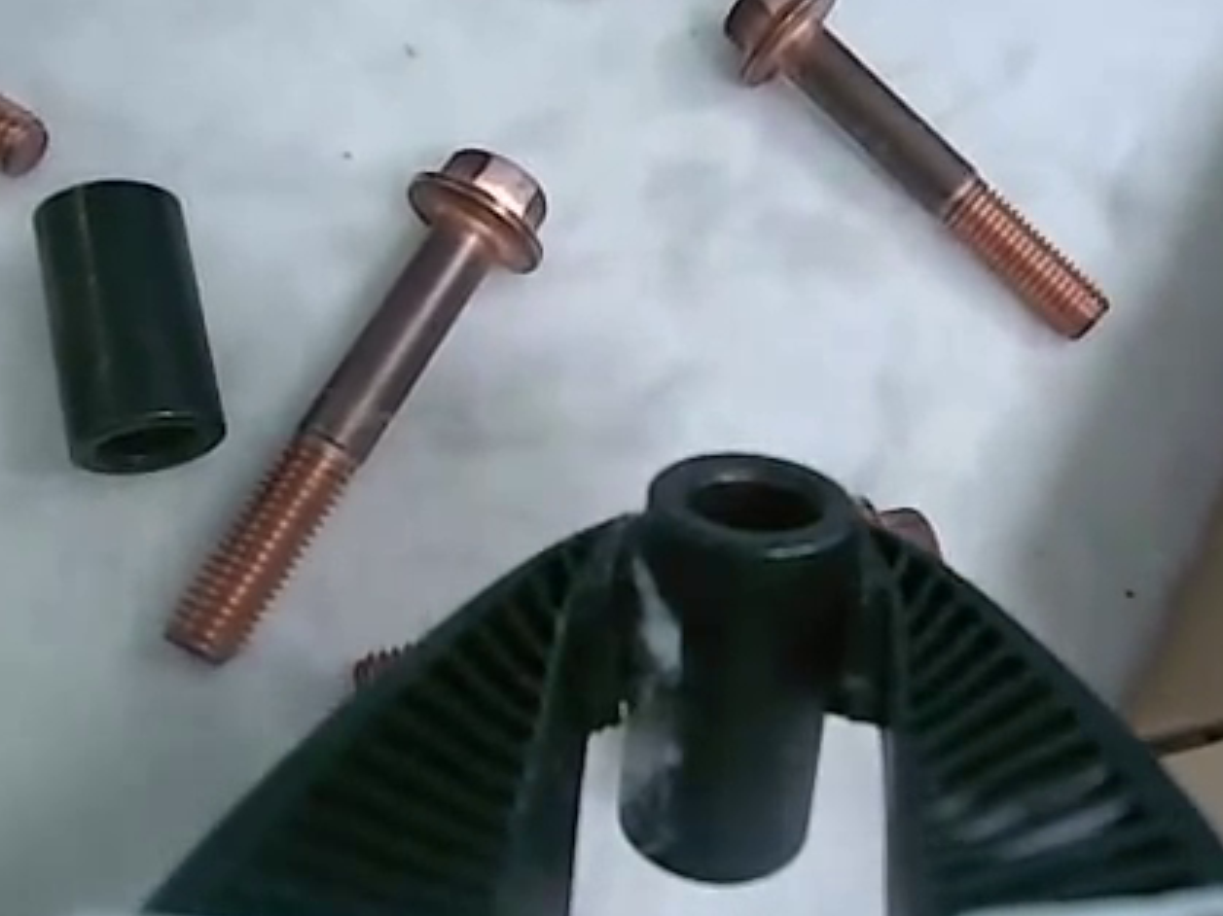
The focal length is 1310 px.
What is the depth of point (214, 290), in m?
0.178
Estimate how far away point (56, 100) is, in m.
0.186
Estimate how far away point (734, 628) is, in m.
0.112
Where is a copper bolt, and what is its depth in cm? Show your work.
Pixel: (480, 205)
Edge pixels: (238, 649), (508, 162)
Size in pixels = √((508 - 238)² + (649 - 162)²) = 557 px
Real size ≈ 7.1 cm
Distance from the camera = focal length × real size / size in pixels = 1310 × 7.1 / 557 = 16.7 cm
